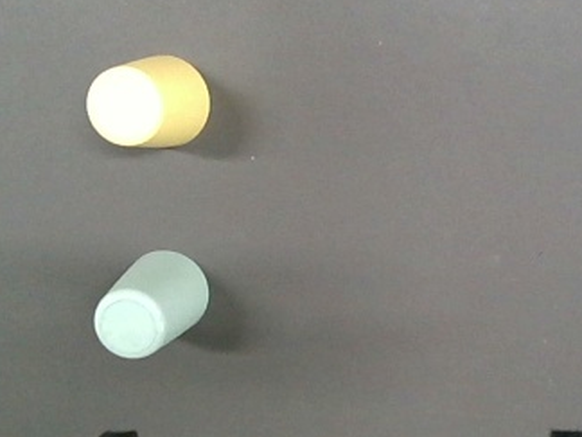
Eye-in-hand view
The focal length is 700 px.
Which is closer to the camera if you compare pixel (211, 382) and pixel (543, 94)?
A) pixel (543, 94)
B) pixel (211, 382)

A

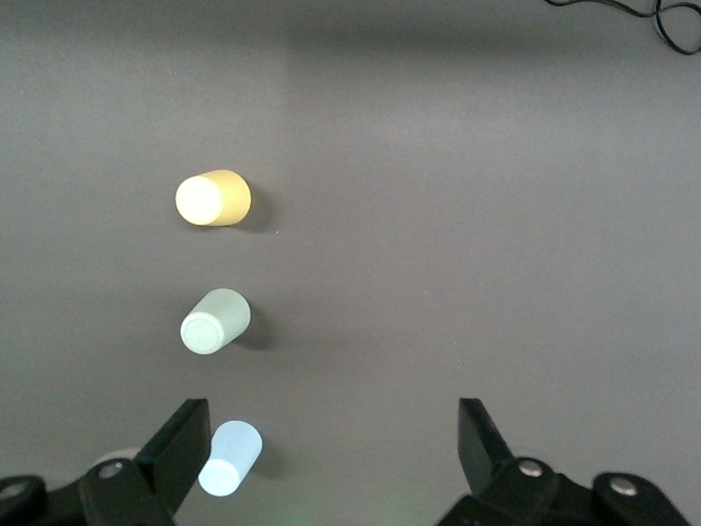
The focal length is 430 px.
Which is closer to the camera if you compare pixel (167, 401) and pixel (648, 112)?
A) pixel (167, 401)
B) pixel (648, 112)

B

